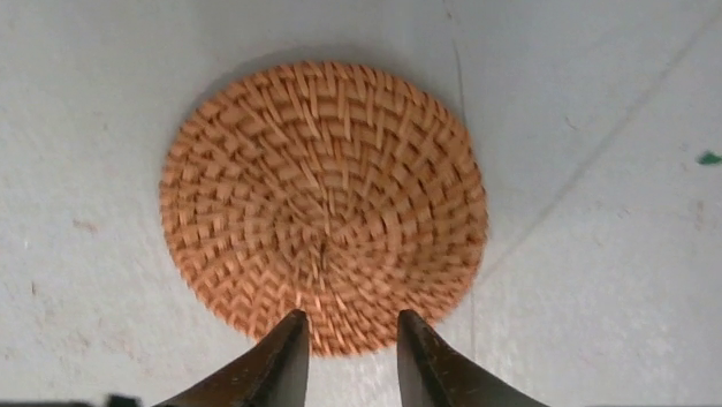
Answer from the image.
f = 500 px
gripper advance to level with the woven coaster at [323, 208] (cm) = 2.3
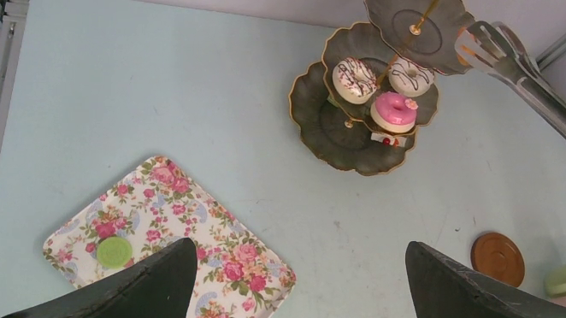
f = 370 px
gripper advance to level with the pink iced toy doughnut at [392, 107] (cm) = 37.4
